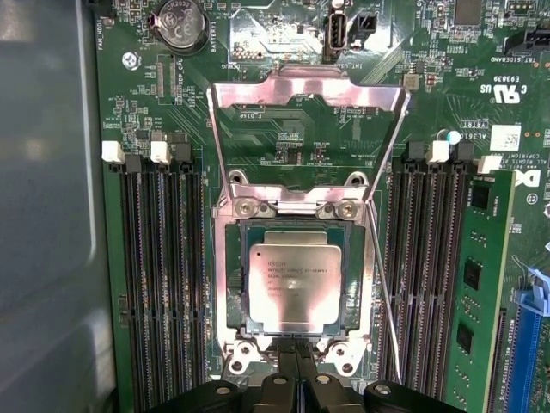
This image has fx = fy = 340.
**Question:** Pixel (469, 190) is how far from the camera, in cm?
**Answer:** 14.9 centimetres

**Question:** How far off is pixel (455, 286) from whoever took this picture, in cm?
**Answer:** 15.8 centimetres

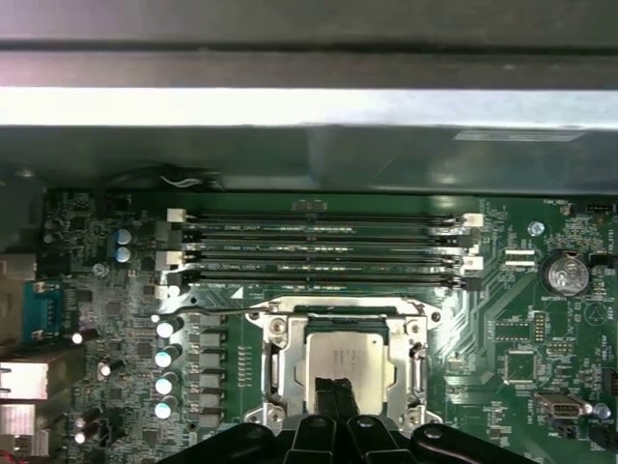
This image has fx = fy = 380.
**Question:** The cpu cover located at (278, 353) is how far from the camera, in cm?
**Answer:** 19.5 centimetres

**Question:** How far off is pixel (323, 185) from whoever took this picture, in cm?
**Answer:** 18.8 centimetres

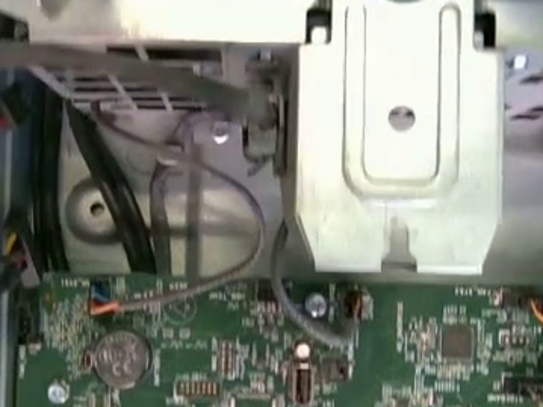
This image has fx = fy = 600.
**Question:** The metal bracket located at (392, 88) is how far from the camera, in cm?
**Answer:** 14.2 centimetres

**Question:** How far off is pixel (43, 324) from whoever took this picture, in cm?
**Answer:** 21.3 centimetres

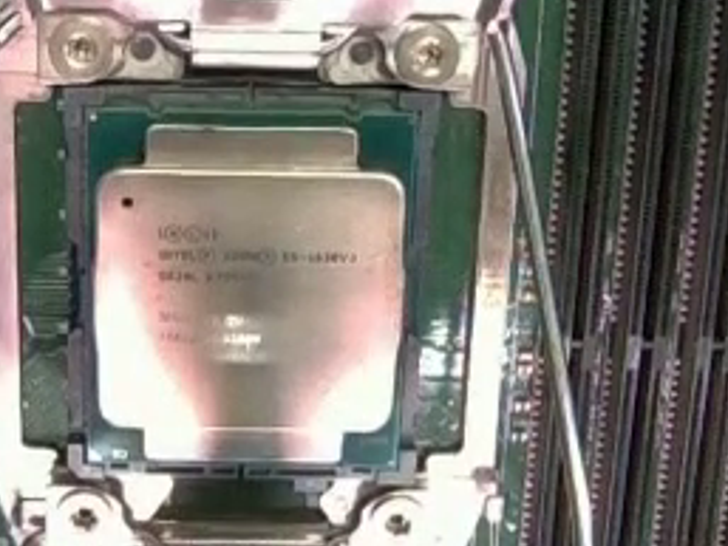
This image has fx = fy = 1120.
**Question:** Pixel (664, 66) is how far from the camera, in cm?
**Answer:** 15.8 centimetres

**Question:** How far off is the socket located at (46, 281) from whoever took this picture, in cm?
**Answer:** 15.7 centimetres

